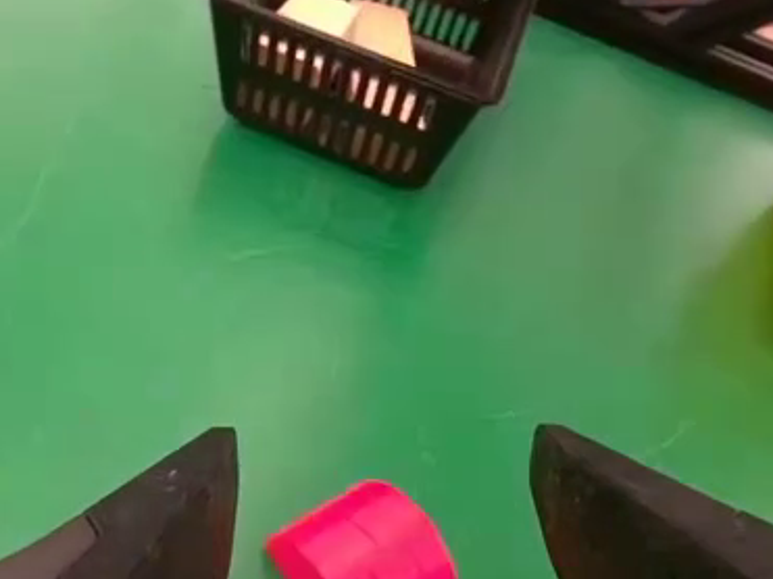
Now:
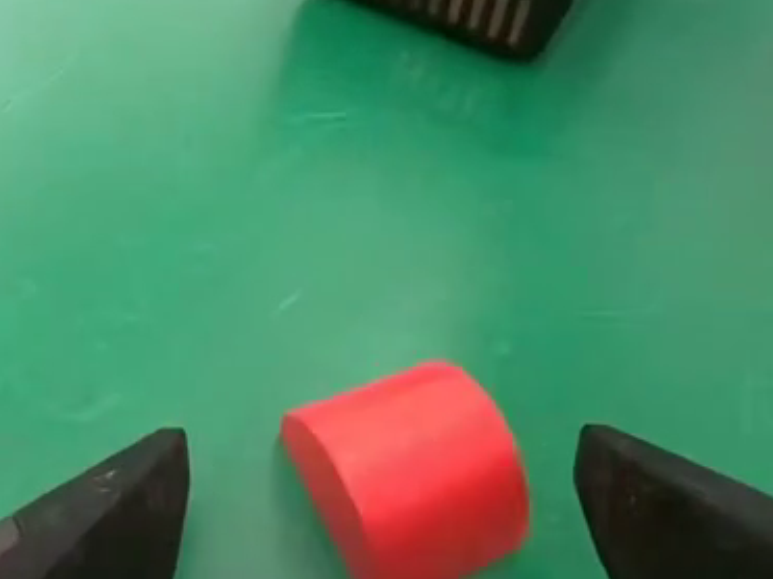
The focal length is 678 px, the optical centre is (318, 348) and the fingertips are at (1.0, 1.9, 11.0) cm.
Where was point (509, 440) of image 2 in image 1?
[439, 539]
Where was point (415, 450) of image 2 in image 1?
[374, 552]
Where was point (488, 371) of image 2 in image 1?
[412, 484]
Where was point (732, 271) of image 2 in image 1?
[574, 369]
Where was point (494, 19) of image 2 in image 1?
[389, 158]
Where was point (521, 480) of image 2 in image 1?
[451, 569]
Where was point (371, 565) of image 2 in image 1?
out of view
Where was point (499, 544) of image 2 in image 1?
out of view
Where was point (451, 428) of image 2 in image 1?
[398, 533]
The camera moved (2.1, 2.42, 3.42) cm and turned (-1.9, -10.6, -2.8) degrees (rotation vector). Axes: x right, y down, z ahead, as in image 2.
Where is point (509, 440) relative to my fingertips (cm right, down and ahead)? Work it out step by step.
Same point in image 1: (439, 539)
Lens distortion: small
Without the rotation = (439, 539) rotated by (1.9, 10.6, 2.8) degrees = (563, 533)
Disparity in y = 533 − 440 = 93 px
Pixels from centre = 533 − 348 = 185 px
Depth = (focal length × move down − pixels from centre × move ahead) / disparity = (678 × 2.42 − 185 × 3.42) / 93 = (1640.76 − 632.7) / 93 = 1008.06 / 93 = 10.8 cm
Right of the camera = (x − centre x) × depth / focal length = (509 − 318) × 10.8 / 678 = 3.0 cm
Down from the camera = (y − centre y) × depth / focal length = (440 − 348) × 10.8 / 678 = 1.5 cm
From the fingertips = (right, down, depth) − fingertips = (3.0, 1.5, 10.8) − (1.0, 1.9, 11.0) = (2.0, -0.4, -0.2) cm
Is that point where the fingertips would close? maybe
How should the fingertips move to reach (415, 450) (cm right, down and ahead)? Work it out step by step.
Same point in image 1: (374, 552)
Lens distortion: small
Without the rotation = (374, 552) rotated by (1.9, 10.6, 2.8) degrees = (493, 539)
Disparity in y = 539 − 450 = 89 px
Pixels from centre = 539 − 348 = 191 px
Depth = (focal length × move down − pixels from centre × move ahead) / disparity = (678 × 2.42 − 191 × 3.42) / 89 = (1640.76 − 653.22) / 89 = 987.54 / 89 = 11.1 cm
Right of the camera = (x − centre x) × depth / focal length = (415 − 318) × 11.1 / 678 = 1.6 cm
Down from the camera = (y − centre y) × depth / focal length = (450 − 348) × 11.1 / 678 = 1.7 cm
From the fingertips = (right, down, depth) − fingertips = (1.6, 1.7, 11.1) − (1.0, 1.9, 11.0) = (0.6, -0.2, 0.1) cm
Is that point where the fingertips would close? yes
